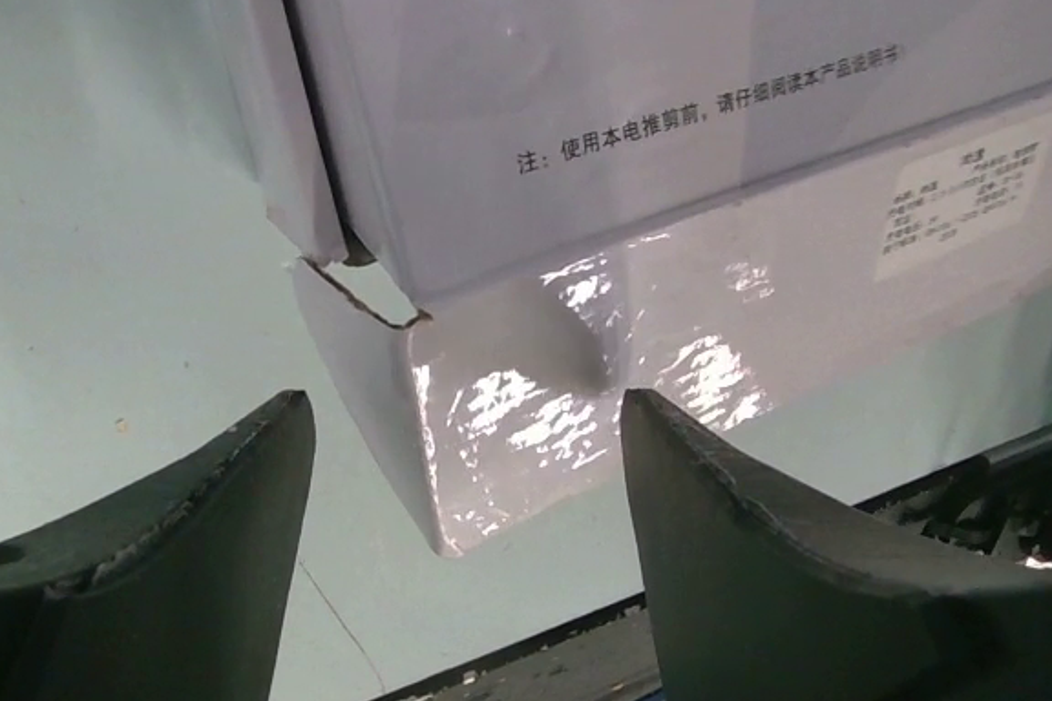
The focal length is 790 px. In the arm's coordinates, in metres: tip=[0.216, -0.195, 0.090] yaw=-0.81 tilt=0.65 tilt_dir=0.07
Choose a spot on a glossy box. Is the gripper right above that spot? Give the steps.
Glossy box: at (716, 90)
Spot straight below the gripper: (464, 408)
Gap right in the picture ≈ 0.045 m
Gap up in the picture ≈ 0.058 m
Picture right, in the arm's axes = (cos(yaw), sin(yaw)) = (cos(-0.81), sin(-0.81)) = (0.689, -0.724)
Picture up, in the arm's axes = (-sin(yaw), cos(yaw)) = (0.724, 0.689)
Move = gap right · picture right + gap up · picture up = 0.045 · (0.689, -0.724) + 0.058 · (0.724, 0.689) = (0.073, 0.007) m
Goal = tip + move = (0.216, -0.195) + (0.073, 0.007) = (0.289, -0.188) m
Length of the move = √(0.073² + 0.007²) = 0.073 m
Lined up (within 0.02 m)? 0.073 ≥ 0.02, so no
